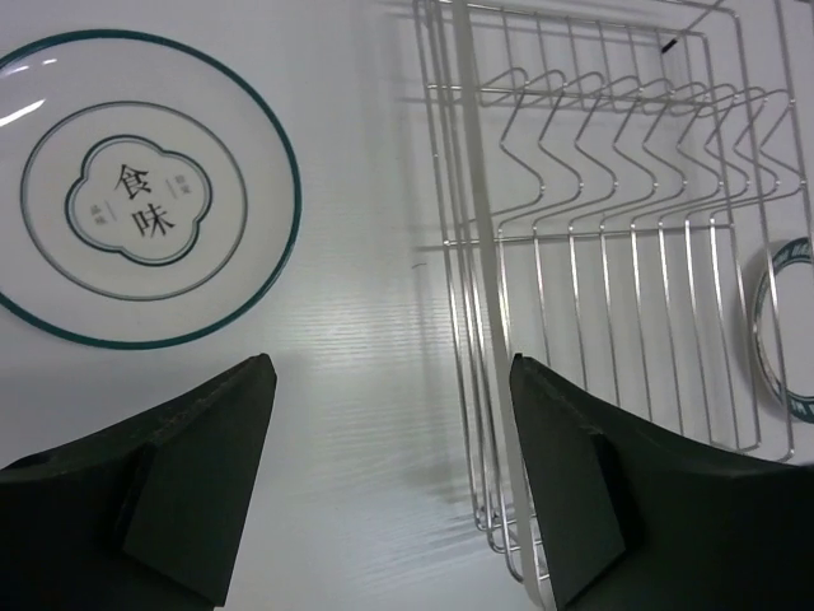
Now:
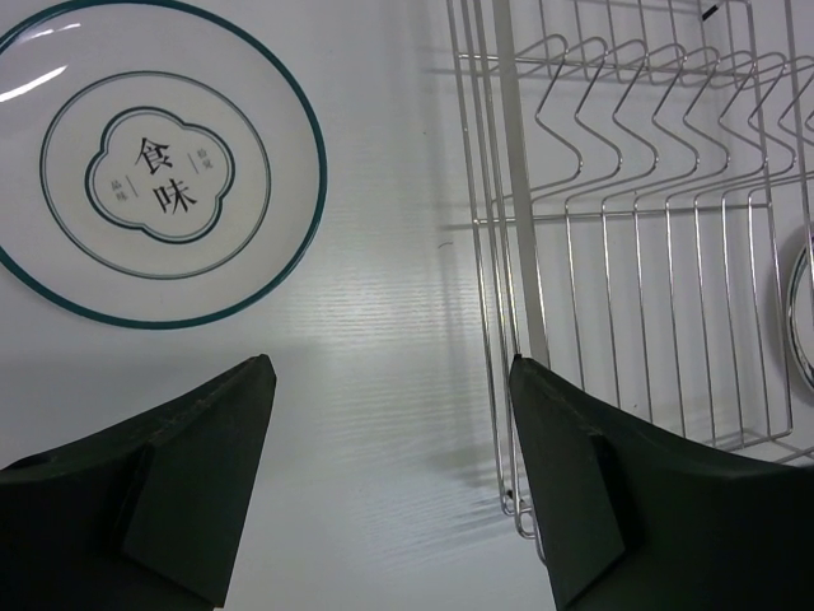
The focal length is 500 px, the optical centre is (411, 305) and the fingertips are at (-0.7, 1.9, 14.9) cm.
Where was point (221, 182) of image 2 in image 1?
[199, 207]
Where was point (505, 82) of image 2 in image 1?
[467, 111]
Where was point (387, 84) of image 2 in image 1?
[360, 112]
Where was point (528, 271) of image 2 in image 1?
[491, 292]
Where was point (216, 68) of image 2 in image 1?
[194, 98]
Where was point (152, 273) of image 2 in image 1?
[130, 295]
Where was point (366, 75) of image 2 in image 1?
[340, 104]
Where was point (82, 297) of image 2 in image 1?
[61, 319]
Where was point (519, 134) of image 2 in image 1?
[480, 160]
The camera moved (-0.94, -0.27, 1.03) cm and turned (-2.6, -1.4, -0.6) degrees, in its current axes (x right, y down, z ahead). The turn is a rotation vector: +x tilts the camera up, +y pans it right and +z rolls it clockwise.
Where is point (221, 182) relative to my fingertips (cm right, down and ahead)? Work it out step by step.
In image 1: (199, 207)
Lens distortion: small
With the camera's turn undone = (199, 207) rotated by (2.6, 1.4, 0.6) degrees = (212, 182)
Disparity in x = 212 - 221 = -9 px, too small to triangulate
Estimated depth: about 29.0 cm
Right of the camera = (x - centre x) * depth / focal length = (221 - 411) * 29.0 / 500 = -11.0 cm
Down from the camera = (y - centre y) * depth / focal length = (182 - 305) * 29.0 / 500 = -7.1 cm
From the fingertips = (right, down, depth) - fingertips = (-11.0, -7.1, 29.0) - (-0.7, 1.9, 14.9) = (-10.3, -9.0, 14.1) cm
Would the fingertips close on that exact spot? no
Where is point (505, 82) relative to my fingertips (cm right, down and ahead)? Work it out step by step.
In image 1: (467, 111)
Lens distortion: small
With the camera's turn undone = (467, 111) rotated by (2.6, 1.4, 0.6) degrees = (483, 84)
Disparity in x = 483 - 505 = -22 px
Pixels from centre = 483 - 411 = 72 px
Depth = (focal length * move right - pixels from centre * move ahead) / disparity = (500 * (-0.94) - 72 * 1.03) / (-22) = (-470 - 74.16) / (-22) = -544.16 / (-22) = 24.7 cm
Right of the camera = (x - centre x) * depth / focal length = (505 - 411) * 24.7 / 500 = 4.6 cm
Down from the camera = (y - centre y) * depth / focal length = (82 - 305) * 24.7 / 500 = -11.0 cm
From the fingertips = (right, down, depth) - fingertips = (4.6, -11.0, 24.7) - (-0.7, 1.9, 14.9) = (5.3, -12.9, 9.8) cm
Would the fingertips close on that exact spot? no
